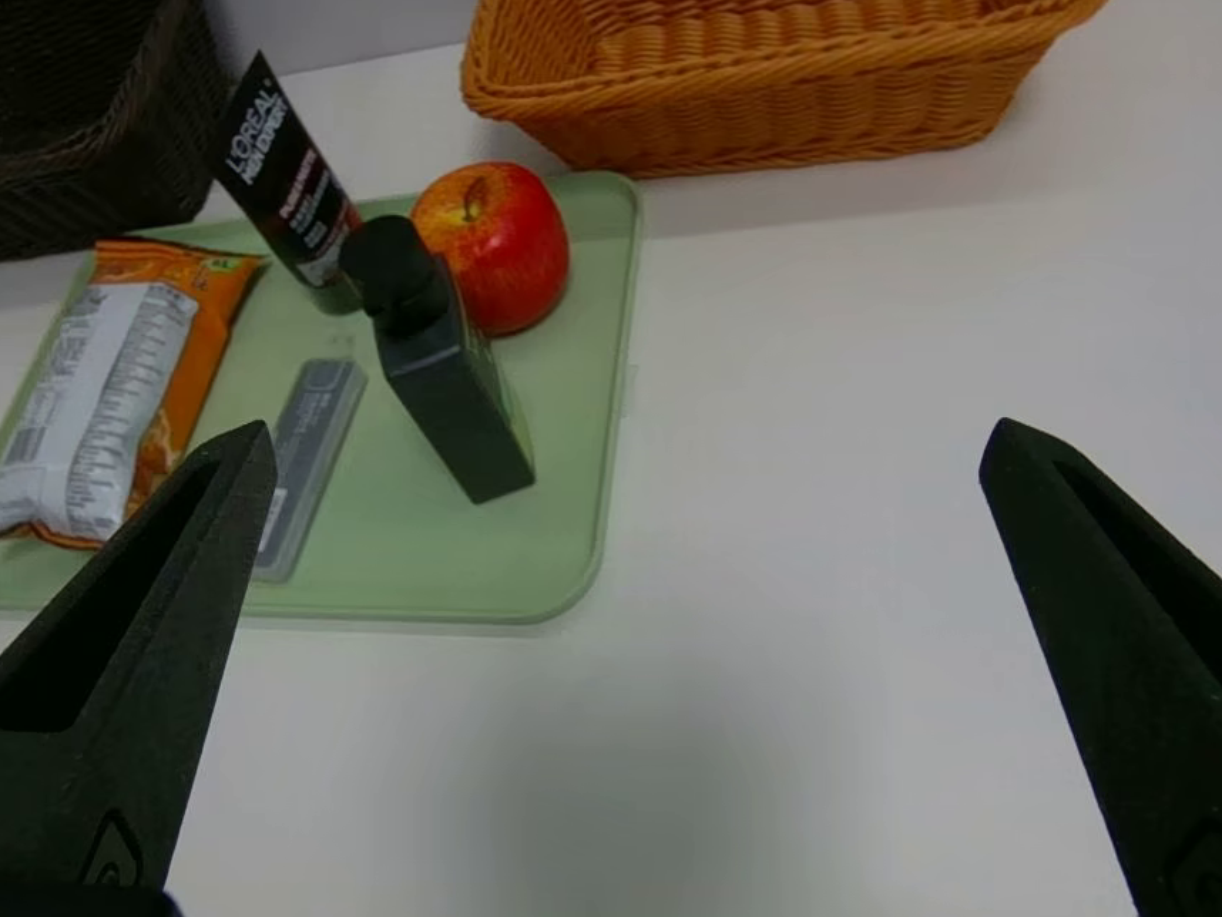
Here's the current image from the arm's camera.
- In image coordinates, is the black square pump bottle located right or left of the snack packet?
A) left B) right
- B
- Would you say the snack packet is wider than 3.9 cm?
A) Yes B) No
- A
